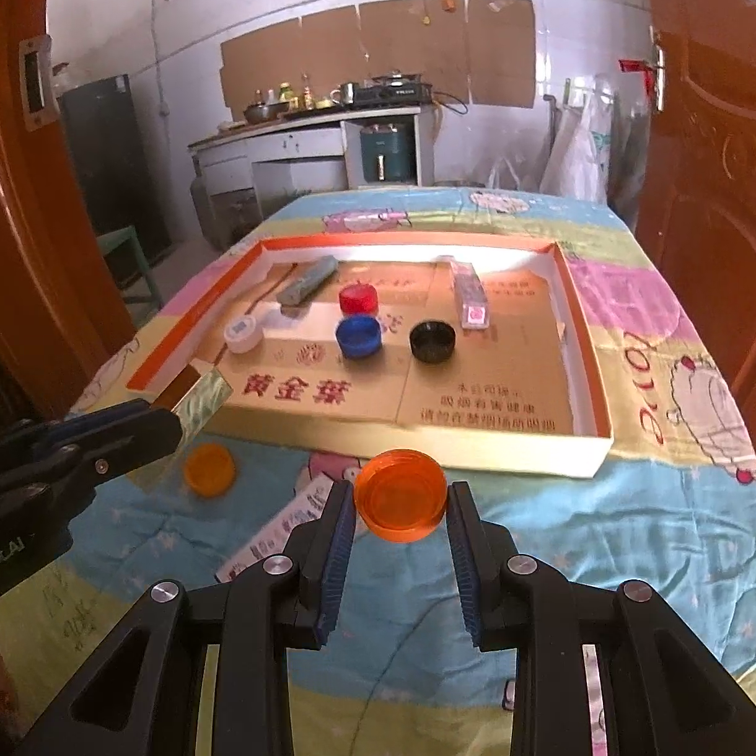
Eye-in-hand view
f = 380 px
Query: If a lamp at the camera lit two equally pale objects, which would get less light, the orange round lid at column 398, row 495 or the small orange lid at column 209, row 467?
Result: the small orange lid
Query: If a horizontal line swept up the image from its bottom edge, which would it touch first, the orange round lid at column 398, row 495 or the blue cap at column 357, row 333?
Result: the orange round lid
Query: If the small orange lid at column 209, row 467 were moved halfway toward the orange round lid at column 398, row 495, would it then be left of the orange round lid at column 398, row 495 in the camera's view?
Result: yes
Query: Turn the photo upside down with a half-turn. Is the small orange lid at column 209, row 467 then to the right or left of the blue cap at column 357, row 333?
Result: right
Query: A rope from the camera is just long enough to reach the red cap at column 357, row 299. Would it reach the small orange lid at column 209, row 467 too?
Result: yes
